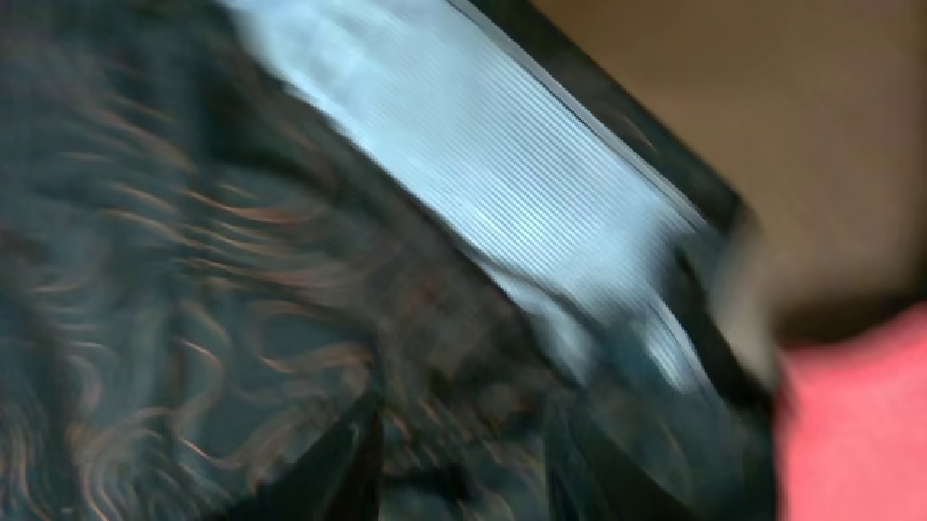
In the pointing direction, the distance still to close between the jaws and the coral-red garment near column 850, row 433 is fifty-nine millimetres.
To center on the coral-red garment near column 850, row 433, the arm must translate right.
